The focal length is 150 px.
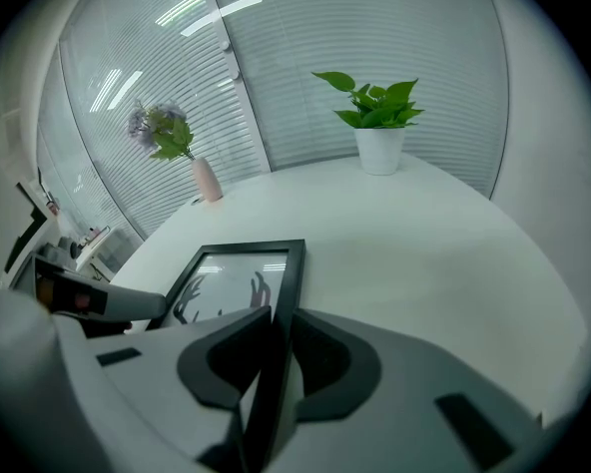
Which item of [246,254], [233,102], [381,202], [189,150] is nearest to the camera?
[246,254]

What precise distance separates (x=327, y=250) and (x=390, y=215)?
104mm

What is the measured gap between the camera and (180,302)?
132mm

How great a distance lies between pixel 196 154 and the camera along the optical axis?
46.1cm

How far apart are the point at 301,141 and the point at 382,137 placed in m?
0.280

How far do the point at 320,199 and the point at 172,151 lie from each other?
36.1 cm

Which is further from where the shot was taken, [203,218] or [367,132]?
[203,218]

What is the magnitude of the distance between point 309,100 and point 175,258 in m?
0.520

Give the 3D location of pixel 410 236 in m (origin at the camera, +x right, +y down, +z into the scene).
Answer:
(0.129, 0.001, 0.146)

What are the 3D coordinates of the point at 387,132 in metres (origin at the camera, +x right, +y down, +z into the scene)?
(0.165, -0.185, 0.214)

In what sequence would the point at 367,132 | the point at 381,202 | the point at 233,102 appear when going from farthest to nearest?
the point at 233,102 → the point at 367,132 → the point at 381,202

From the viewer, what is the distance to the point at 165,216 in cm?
66.2

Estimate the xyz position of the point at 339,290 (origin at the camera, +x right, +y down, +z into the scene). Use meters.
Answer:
(0.038, 0.046, 0.122)

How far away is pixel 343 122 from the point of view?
1.262ft

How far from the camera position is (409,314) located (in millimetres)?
91

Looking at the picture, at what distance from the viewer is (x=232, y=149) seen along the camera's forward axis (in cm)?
45.4

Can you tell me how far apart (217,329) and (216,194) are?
15.76 inches

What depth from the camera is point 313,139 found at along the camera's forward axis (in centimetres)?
42.7

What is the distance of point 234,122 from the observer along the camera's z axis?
0.396 meters

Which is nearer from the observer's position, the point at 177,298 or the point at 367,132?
the point at 177,298

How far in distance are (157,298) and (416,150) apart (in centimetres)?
73.4

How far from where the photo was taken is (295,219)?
0.726 feet

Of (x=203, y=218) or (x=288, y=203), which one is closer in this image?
(x=288, y=203)
